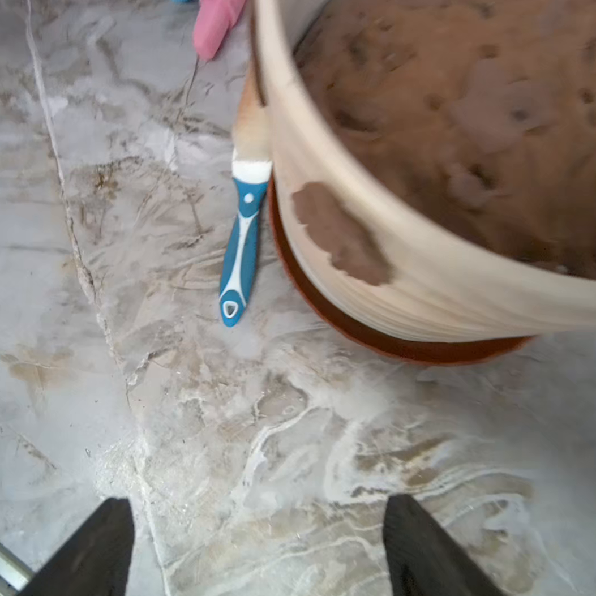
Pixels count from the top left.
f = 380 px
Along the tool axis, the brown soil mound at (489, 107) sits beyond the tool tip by 4.9 inches.
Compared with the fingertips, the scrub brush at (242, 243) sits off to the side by 0.6 inches to the left.
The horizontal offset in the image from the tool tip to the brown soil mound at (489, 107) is 4.0 inches to the right.
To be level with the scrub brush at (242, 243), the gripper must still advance 7.9 inches.
